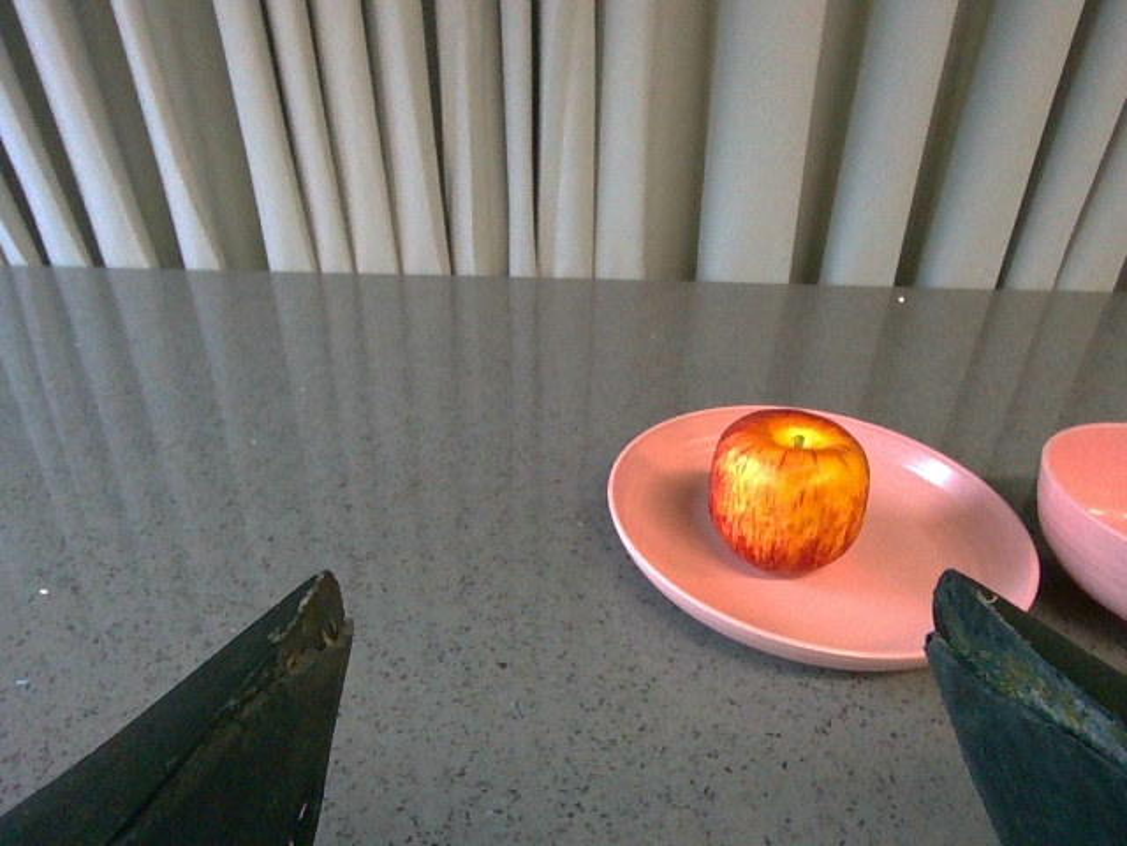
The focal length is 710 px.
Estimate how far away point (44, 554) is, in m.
0.341
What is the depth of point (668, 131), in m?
0.676
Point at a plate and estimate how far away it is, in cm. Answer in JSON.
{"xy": [858, 612], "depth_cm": 30.8}
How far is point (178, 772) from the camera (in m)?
0.064
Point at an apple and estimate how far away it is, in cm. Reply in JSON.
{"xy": [788, 474], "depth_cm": 29.1}
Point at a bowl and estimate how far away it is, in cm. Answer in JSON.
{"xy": [1082, 480], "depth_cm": 35.0}
